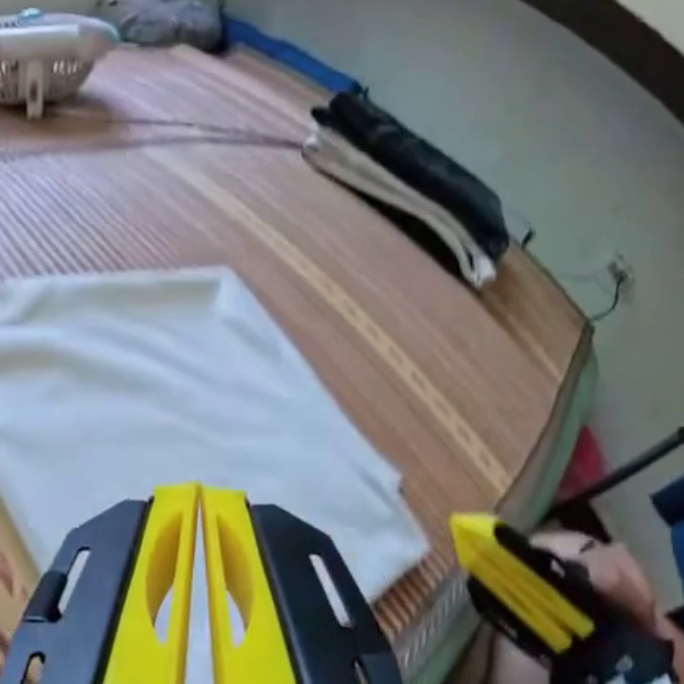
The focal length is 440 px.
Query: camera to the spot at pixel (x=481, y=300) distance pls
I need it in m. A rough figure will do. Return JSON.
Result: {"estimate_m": 0.85}
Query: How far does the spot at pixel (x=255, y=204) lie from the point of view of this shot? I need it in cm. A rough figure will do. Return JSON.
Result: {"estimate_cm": 65}
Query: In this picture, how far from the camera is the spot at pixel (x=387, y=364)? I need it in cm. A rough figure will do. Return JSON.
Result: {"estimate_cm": 53}
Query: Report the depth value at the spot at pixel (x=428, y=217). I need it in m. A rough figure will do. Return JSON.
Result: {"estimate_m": 0.85}
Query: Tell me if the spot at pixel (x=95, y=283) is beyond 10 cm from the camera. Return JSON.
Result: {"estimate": true}
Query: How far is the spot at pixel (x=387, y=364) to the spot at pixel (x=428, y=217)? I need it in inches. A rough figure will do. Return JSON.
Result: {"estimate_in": 17}
